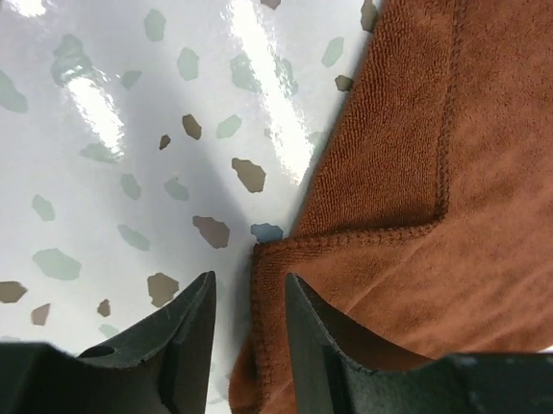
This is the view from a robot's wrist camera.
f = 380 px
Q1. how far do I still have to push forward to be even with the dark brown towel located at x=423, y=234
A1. 2.9 cm forward.

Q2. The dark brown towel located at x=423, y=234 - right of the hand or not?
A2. yes

